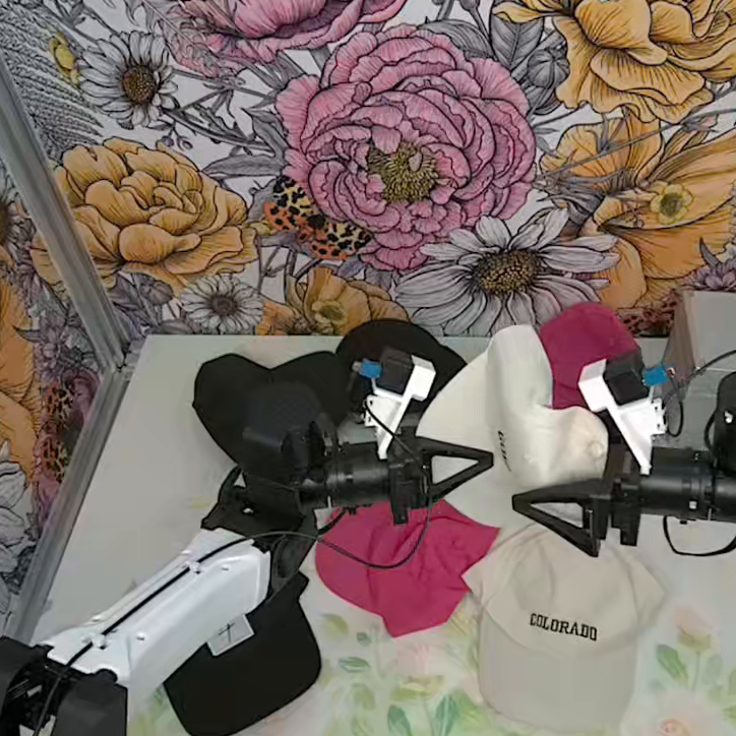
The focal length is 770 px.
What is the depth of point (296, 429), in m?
0.627
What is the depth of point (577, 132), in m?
1.002
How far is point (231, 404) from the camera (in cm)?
109.9
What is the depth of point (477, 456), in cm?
72.3
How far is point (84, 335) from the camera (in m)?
1.203
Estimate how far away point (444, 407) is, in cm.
70.6
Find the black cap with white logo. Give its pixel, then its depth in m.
(257, 664), 0.886 m
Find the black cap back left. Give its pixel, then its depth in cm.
(222, 388), 112.3 cm
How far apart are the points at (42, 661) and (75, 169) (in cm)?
79.5
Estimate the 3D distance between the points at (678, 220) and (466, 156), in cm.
32.5
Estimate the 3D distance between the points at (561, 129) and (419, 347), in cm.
40.9
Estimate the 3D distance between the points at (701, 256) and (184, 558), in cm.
88.1
